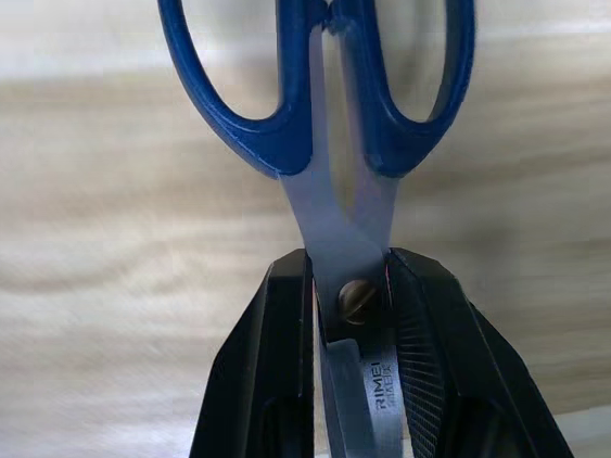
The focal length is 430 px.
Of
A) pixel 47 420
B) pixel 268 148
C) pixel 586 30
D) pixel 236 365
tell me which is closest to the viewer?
pixel 236 365

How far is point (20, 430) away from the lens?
0.442 feet

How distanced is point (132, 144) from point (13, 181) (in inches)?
1.59

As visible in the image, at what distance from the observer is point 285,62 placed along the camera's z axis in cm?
9.2

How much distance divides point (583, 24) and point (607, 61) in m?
0.017

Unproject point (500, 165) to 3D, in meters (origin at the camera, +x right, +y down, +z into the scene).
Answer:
(0.068, -0.022, 0.147)

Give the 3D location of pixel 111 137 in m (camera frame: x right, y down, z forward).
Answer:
(-0.065, -0.031, 0.143)

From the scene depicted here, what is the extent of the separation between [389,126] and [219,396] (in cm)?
6.3

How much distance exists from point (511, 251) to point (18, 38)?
7.19 inches

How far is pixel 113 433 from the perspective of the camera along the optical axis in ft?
0.446

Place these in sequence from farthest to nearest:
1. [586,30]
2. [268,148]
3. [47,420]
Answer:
[586,30] → [47,420] → [268,148]

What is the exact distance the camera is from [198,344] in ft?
0.457

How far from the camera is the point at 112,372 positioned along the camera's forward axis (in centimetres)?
13.7

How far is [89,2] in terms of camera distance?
0.481ft

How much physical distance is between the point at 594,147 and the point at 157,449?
183 millimetres

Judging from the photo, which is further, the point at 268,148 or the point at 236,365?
the point at 268,148

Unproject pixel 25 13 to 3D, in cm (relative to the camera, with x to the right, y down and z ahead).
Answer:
(-9.6, -7.4, 14.5)

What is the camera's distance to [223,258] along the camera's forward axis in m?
0.142

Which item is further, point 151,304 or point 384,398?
point 151,304

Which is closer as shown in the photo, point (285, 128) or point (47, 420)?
point (285, 128)

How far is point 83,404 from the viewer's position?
0.136m

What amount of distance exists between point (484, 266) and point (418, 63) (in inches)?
2.92

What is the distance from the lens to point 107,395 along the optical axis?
0.137m
